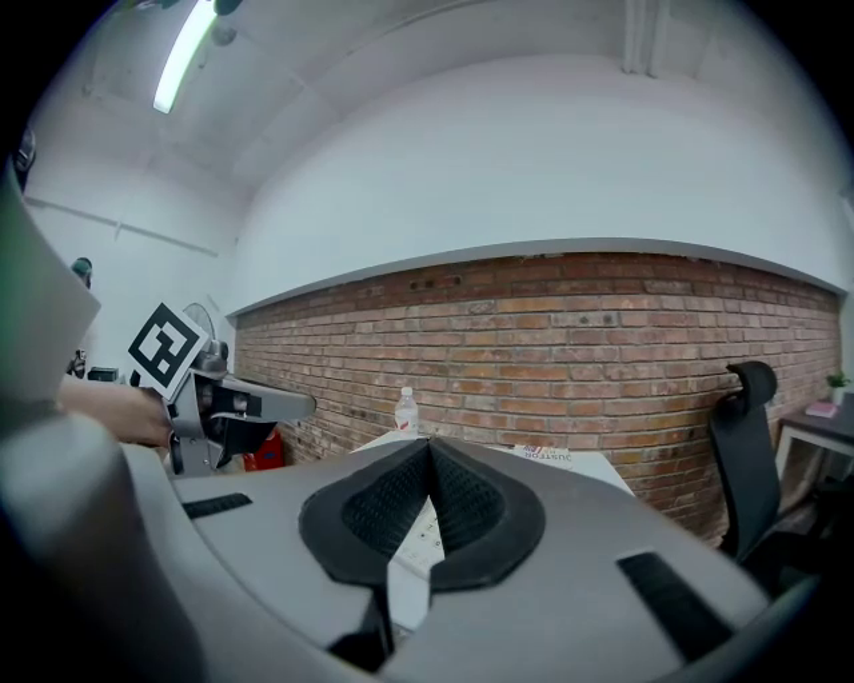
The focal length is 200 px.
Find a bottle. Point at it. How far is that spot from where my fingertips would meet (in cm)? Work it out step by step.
Where the fingertips would meet: pixel (416, 434), depth ~ 10.7 cm
Bottle: pixel (407, 408), depth ~ 57.9 cm
Ahead = object depth - fingertip depth = 57.9 - 10.7 = 47.2 cm
Right of the fingertips ~ -5.7 cm
Down from the fingertips ~ 15.1 cm
Straight-line distance = sqrt(ahead**2 + right**2 + down**2) = sqrt(47.2**2 + (-5.7)**2 + 15.1**2) = 49.9 cm
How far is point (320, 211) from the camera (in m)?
0.983
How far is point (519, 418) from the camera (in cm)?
63.9
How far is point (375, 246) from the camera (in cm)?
77.7
